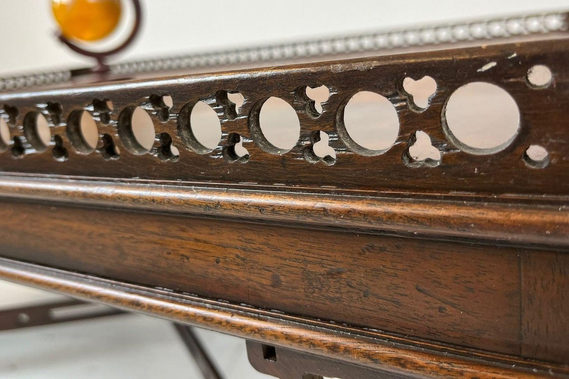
Can you see whether the amber glass globe ball or pixel (300,298) is farther from the camera? Answer: amber glass globe ball
Please report the distance between the lens and pixel (510,272). In inches, please. Number only. Answer: 17.5
What distance is pixel (183,123) from the camera at? In inches, please. Number only. Answer: 20.2
